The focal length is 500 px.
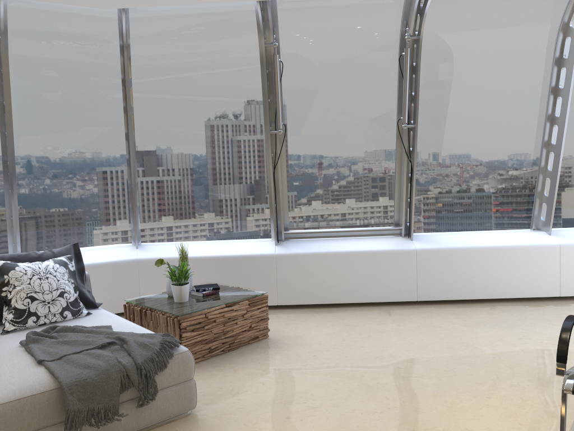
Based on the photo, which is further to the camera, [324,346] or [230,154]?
[230,154]

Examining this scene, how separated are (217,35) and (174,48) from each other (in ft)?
1.59

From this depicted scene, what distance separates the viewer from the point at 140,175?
5.76 metres

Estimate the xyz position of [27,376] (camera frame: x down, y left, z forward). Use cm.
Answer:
(86, 139, 266)

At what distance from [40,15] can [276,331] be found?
3.71m

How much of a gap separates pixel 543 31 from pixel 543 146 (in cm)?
121

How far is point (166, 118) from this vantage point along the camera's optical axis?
18.1ft

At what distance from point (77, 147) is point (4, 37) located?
1226 mm

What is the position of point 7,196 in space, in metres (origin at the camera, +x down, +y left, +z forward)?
(-0.20, 2.91, 5.16)

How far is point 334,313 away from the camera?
17.4 ft

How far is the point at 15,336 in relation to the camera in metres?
3.37

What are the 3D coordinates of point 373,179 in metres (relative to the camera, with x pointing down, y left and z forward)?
(-0.41, -0.99, 5.71)

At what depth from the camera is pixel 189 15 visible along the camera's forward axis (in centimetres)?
495

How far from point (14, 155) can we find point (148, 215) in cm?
154

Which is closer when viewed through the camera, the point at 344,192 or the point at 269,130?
the point at 269,130

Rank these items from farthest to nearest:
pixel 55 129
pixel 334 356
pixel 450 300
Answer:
pixel 450 300
pixel 55 129
pixel 334 356

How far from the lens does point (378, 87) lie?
5.35m

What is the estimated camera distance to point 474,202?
5.78 m

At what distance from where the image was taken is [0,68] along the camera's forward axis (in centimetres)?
477

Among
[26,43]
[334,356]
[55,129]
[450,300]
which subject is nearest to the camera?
[334,356]

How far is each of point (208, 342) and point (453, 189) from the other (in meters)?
3.34

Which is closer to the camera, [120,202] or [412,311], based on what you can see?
[412,311]

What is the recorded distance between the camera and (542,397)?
3158 millimetres
